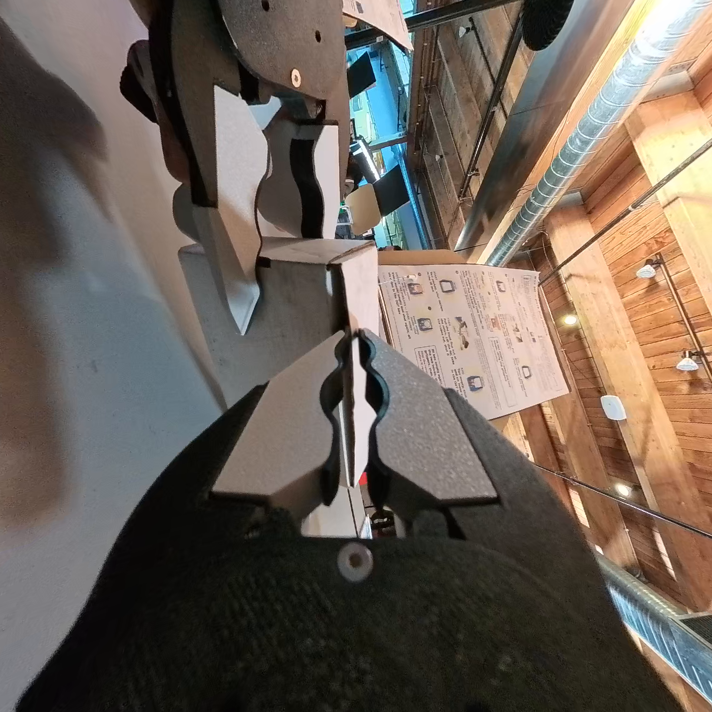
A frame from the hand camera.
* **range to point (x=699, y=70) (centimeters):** 210.0
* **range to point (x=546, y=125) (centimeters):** 267.1
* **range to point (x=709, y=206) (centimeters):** 195.3
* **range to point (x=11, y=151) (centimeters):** 12.3
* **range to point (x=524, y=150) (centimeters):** 289.7
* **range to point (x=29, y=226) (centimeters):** 12.4
